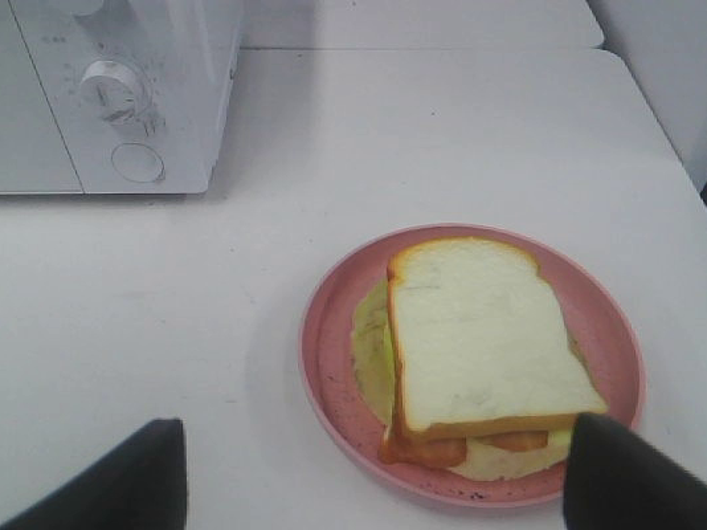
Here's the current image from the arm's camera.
**How much reach is still needed along the approach axis to get level with the sandwich located at 483,346? Measure in cm. Round it.**
24 cm

**Measure the sideways offset of the pink plate located at 318,357 from the jaws. Measure in cm. Round it.**
Left: 3 cm

**what's the forward distance to the microwave located at 99,93 from the fingertips along the tool axis
Measure in cm. Round it.**
35 cm

**Determine the left-right offset of the microwave located at 99,93 from the fingertips. Measure in cm. Round it.**
Left: 17 cm

**How far forward until the jaws are level with the pink plate located at 318,357? Measure in cm. Round it.**
27 cm

**In which direction and by how much should the end effector translate sideways to align with the sandwich located at 483,346? Measure in cm. Round it.**
Right: 7 cm

**vertical gripper-frame offset to the microwave located at 99,93? Measure in cm. Round it.**
Up: 4 cm

